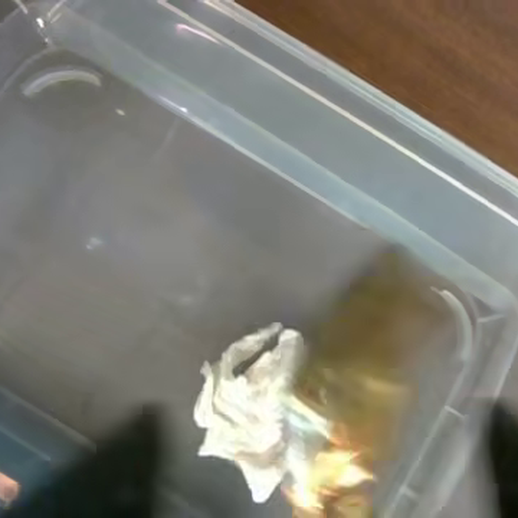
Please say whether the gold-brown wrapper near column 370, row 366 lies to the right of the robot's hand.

yes

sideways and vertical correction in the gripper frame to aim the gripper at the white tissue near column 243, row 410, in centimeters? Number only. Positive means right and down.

[-3.7, 8.0]

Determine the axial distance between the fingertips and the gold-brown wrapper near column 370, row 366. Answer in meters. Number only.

0.129

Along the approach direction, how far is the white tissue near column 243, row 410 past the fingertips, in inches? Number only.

3.4

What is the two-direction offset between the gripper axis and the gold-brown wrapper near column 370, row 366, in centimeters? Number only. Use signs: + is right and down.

[2.4, 8.8]

